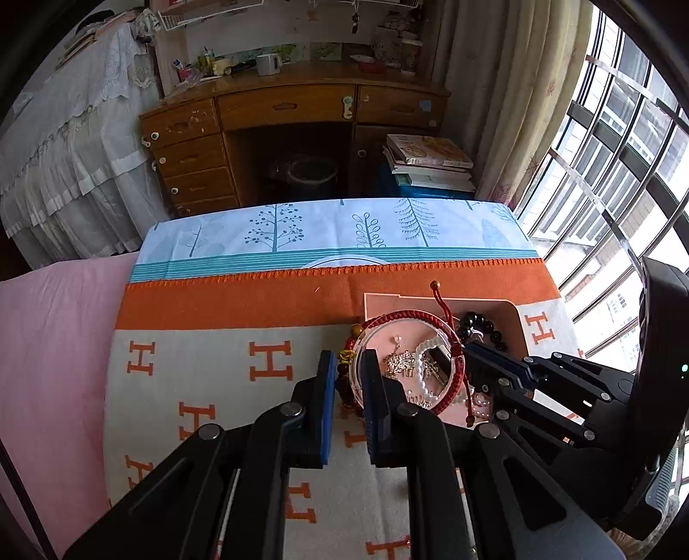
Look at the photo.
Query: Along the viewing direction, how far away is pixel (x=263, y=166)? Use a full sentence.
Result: From the viewpoint of this photo, pixel (x=263, y=166) is 1163 mm away.
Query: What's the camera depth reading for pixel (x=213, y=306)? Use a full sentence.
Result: Pixel (x=213, y=306) appears at a camera distance of 293 mm.
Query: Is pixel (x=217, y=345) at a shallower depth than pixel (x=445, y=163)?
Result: Yes
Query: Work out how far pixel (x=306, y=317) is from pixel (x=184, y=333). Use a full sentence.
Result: Pixel (x=306, y=317) and pixel (x=184, y=333) sit about 151 mm from each other.
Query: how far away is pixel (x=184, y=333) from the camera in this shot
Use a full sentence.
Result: The camera sees pixel (x=184, y=333) at a depth of 271 mm.
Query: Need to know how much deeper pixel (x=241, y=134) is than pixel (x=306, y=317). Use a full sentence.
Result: Depth-wise, pixel (x=241, y=134) exceeds pixel (x=306, y=317) by 621 mm.
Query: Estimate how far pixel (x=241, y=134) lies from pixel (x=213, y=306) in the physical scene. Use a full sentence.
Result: The direct distance between pixel (x=213, y=306) and pixel (x=241, y=134) works out to 957 mm.
